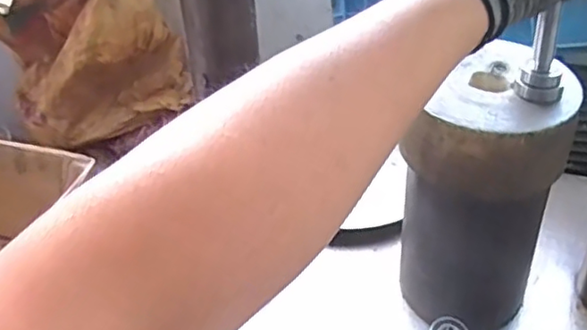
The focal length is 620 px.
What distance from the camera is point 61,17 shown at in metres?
1.176

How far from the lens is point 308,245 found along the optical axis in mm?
283

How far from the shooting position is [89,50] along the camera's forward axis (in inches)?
44.39

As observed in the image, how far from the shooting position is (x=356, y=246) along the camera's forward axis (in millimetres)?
707

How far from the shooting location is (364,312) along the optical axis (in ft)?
2.179

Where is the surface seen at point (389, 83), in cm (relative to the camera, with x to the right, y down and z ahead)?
(4.8, -4.0, 29.8)

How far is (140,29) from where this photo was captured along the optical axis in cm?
117.5

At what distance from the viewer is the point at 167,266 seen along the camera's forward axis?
23.6 centimetres

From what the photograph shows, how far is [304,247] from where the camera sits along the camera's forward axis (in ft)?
0.925

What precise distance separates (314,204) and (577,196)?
597mm

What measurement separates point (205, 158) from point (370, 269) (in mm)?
475

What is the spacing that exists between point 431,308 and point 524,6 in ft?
1.152

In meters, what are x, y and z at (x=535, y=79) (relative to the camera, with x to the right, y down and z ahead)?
(0.194, -0.068, 0.470)

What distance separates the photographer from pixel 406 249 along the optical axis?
0.618 meters

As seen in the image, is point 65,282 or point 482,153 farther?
point 482,153

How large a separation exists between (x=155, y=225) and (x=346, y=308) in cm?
45.9

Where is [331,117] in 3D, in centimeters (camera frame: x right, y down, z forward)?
(1.8, -2.1, 27.5)

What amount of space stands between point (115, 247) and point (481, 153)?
0.306 meters

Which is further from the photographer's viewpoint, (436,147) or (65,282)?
(436,147)
